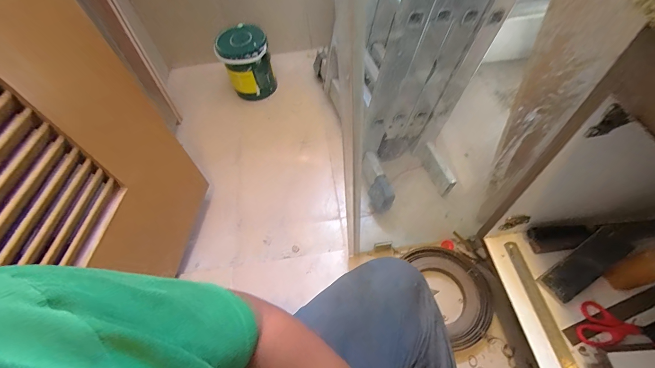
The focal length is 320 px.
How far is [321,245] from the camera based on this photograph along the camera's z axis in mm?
873

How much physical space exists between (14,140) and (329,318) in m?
0.536

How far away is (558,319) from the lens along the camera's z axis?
0.588m

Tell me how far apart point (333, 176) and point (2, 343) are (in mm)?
927

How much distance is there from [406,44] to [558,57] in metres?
0.337

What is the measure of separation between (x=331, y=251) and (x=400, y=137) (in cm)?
38.0

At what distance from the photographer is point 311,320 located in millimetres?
462

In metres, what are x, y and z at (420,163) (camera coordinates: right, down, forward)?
(0.292, -0.063, 1.001)

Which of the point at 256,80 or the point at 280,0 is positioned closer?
the point at 256,80

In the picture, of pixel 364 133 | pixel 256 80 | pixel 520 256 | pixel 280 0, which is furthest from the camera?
pixel 280 0

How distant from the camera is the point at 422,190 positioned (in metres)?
0.935

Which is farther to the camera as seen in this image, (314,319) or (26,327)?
(314,319)

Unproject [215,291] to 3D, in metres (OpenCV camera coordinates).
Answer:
(-0.115, 0.111, 0.328)

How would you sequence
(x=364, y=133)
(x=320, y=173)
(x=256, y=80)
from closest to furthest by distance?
(x=364, y=133), (x=320, y=173), (x=256, y=80)

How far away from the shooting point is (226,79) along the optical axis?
1.219 meters

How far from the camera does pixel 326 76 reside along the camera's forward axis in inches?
48.20

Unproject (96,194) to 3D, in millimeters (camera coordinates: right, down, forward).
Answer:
(-433, 20, 597)

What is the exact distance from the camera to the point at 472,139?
1047mm

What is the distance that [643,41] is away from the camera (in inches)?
11.99

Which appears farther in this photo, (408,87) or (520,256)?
(408,87)

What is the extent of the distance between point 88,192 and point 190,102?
2.259 feet

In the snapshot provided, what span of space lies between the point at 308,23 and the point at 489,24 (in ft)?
2.794

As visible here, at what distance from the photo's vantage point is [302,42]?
137.7cm
